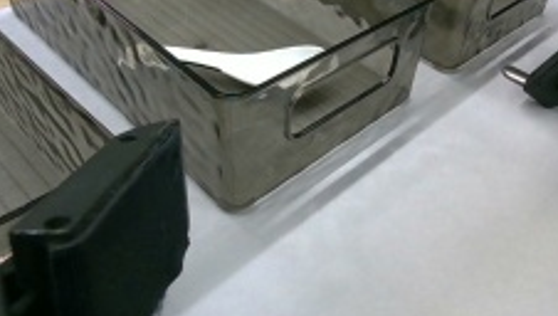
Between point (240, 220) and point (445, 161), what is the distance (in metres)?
0.123

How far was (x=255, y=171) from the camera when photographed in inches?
10.41

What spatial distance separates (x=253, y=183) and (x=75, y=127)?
3.33 inches

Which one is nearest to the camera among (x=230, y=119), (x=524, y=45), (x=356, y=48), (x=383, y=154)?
(x=230, y=119)

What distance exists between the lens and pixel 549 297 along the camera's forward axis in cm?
24.3

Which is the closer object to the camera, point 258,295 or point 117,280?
point 117,280

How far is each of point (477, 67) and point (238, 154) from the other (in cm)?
21.4

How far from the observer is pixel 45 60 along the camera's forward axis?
0.365 m

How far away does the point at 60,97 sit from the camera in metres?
0.226

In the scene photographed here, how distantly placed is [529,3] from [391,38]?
0.616ft

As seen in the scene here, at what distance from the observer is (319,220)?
27.5cm

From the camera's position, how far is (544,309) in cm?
23.9

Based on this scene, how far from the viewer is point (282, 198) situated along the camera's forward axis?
28.5 cm

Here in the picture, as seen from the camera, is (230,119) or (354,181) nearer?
(230,119)

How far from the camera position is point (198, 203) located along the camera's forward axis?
283 millimetres

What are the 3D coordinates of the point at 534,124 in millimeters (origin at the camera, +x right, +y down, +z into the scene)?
(166, -21, 330)

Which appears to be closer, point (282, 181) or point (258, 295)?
point (258, 295)

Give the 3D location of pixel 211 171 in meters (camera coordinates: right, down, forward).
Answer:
(-0.032, 0.006, 0.264)

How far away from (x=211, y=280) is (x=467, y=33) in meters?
0.229

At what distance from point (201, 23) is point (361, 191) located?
0.625ft

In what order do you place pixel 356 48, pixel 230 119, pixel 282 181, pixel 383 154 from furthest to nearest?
pixel 383 154 > pixel 282 181 > pixel 356 48 > pixel 230 119

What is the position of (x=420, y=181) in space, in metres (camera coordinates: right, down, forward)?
(0.079, 0.013, 0.294)

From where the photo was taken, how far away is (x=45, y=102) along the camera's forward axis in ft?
0.802
